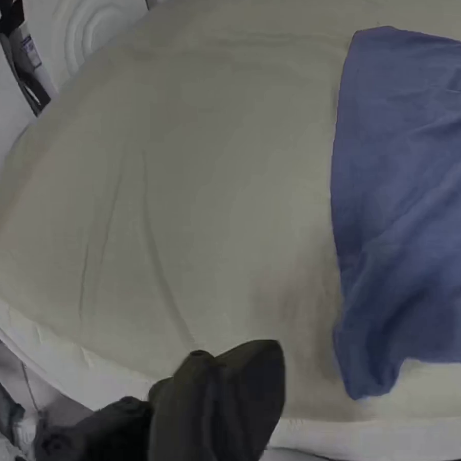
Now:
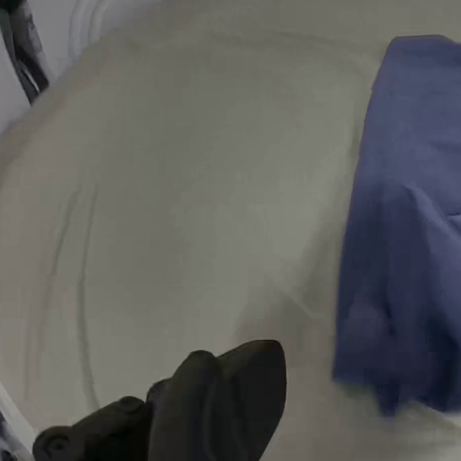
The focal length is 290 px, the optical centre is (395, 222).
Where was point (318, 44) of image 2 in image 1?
[301, 39]
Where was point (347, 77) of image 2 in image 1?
[326, 61]
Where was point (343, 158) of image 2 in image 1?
[331, 109]
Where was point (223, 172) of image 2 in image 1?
[250, 125]
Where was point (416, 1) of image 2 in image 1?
out of view
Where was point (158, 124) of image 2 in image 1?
[187, 103]
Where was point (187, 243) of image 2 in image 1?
[233, 166]
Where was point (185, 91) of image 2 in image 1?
[203, 79]
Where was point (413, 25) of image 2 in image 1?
[373, 18]
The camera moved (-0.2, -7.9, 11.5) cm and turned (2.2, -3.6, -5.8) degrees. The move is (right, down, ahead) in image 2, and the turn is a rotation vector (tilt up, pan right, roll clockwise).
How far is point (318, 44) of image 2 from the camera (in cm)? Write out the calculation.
Same point in image 1: (301, 39)
Lens distortion: too large to triangulate
Depth ~ 34.4 cm
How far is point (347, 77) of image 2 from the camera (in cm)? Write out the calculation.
Same point in image 1: (326, 61)
Lens distortion: too large to triangulate
Depth ~ 29.3 cm
